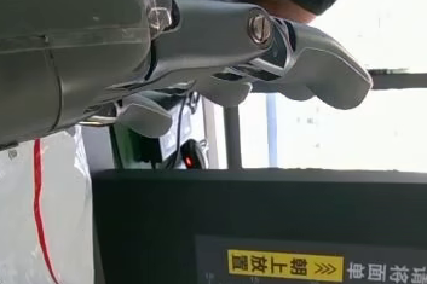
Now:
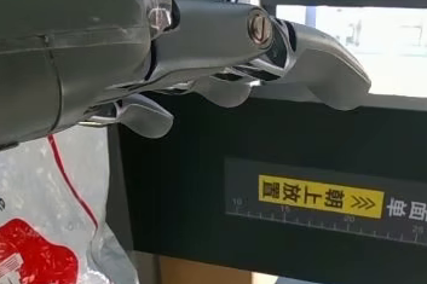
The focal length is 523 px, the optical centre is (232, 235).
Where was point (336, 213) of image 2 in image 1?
[302, 280]
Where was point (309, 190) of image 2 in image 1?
[274, 260]
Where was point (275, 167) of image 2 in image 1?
[242, 241]
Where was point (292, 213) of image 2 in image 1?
[261, 283]
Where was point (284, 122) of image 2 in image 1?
[248, 200]
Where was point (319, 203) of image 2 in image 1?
[286, 272]
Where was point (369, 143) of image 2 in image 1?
[325, 214]
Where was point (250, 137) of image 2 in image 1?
[218, 215]
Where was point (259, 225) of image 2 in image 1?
out of view
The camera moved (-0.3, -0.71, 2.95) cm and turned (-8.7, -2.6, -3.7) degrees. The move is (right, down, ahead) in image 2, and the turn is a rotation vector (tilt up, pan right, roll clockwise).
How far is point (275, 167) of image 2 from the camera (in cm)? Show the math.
Same point in image 1: (242, 241)
Lens distortion: small
Corrected for the turn = (242, 241) rotated by (8.7, 2.6, 3.7) degrees = (268, 162)
Shift in x = 268 - 275 = -7 px, too small to triangulate
Depth by eye ≈ 39.2 cm
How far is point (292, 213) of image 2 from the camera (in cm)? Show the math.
Same point in image 1: (261, 283)
Lens distortion: small
Corrected for the turn = (261, 283) rotated by (8.7, 2.6, 3.7) degrees = (284, 206)
Shift in x = 284 - 292 = -8 px, too small to triangulate
Depth by eye ≈ 40.4 cm
